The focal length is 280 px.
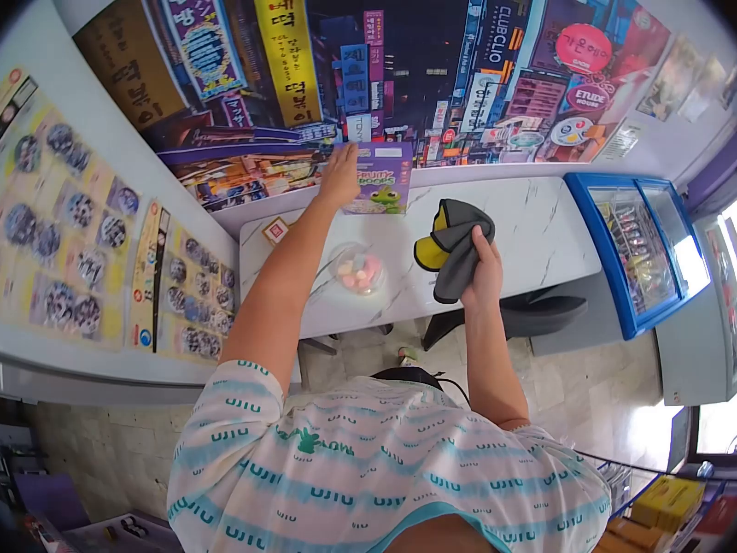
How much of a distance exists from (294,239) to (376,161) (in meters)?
0.341

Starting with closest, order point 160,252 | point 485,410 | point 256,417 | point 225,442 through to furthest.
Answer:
point 225,442, point 256,417, point 485,410, point 160,252

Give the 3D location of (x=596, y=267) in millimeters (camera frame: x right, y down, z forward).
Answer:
(808, -37, 767)

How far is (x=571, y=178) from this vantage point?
883mm

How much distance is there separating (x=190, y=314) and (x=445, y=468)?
594mm

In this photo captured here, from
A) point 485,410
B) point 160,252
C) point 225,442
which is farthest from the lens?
point 160,252

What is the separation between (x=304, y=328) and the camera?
77.8 cm

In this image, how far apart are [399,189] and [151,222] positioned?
1.977ft

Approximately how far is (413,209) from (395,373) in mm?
493

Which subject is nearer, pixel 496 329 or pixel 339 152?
pixel 496 329

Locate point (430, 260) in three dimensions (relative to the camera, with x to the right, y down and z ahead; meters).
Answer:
(0.105, -0.028, 0.478)

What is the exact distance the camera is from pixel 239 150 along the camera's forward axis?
581 millimetres

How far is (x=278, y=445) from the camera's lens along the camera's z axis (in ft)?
0.592

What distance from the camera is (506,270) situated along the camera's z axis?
787mm

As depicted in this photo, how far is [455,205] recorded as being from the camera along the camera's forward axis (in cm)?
41.7

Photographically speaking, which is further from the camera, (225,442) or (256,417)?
(256,417)

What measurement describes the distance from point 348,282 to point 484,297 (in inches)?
15.55

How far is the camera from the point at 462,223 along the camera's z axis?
1.369 ft

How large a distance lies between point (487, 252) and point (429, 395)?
226 millimetres

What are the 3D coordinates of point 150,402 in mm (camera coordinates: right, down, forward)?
(-426, 242, 388)

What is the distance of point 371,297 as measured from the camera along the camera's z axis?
750 millimetres

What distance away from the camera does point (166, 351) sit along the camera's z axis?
44.7 centimetres
